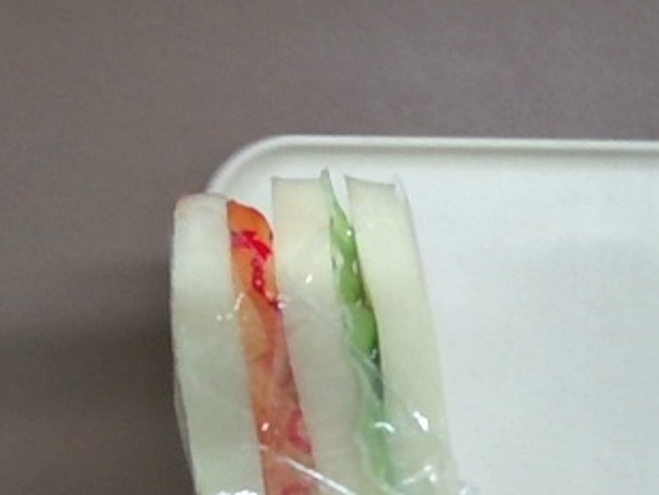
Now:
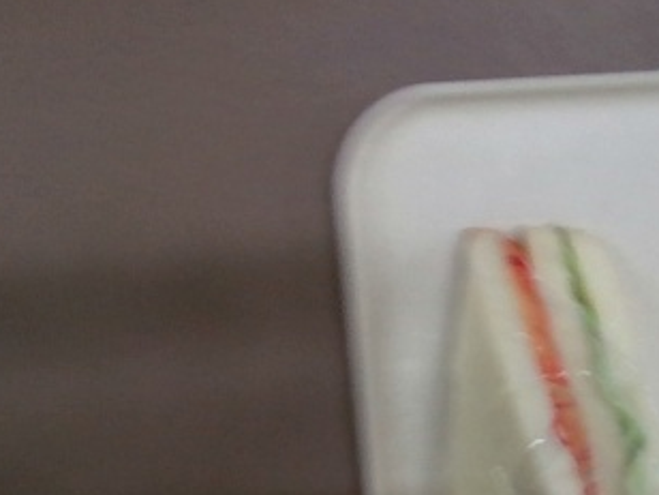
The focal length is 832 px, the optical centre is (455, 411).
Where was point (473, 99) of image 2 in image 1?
[337, 153]
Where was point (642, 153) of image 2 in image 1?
[497, 212]
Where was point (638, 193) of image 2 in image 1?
[493, 250]
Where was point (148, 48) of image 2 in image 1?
[18, 83]
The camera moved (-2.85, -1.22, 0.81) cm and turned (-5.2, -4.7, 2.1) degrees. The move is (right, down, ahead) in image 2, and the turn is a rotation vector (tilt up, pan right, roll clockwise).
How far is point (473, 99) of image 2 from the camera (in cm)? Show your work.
Match in image 1: (337, 153)
Lens distortion: small
With the camera's turn undone = (337, 153) rotated by (5.2, 4.7, -2.1) degrees = (392, 74)
Shift in x = 392 - 473 = -81 px
Pixels from centre = 392 - 455 = -63 px
Depth = (focal length * move right - pixels from centre * move ahead) / shift = (832 * (-2.85) - (-63) * 0.81) / (-81) = (-2371.2 - (-51.03)) / (-81) = -2320.17 / (-81) = 28.6 cm
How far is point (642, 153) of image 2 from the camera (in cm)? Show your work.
Match in image 1: (497, 212)
Lens distortion: small
With the camera's turn undone = (497, 212) rotated by (5.2, 4.7, -2.1) degrees = (559, 126)
Shift in x = 559 - 642 = -83 px
Pixels from centre = 559 - 455 = 104 px
Depth = (focal length * move right - pixels from centre * move ahead) / shift = (832 * (-2.85) - 104 * 0.81) / (-83) = (-2371.2 - 84.24) / (-83) = -2455.44 / (-83) = 29.6 cm
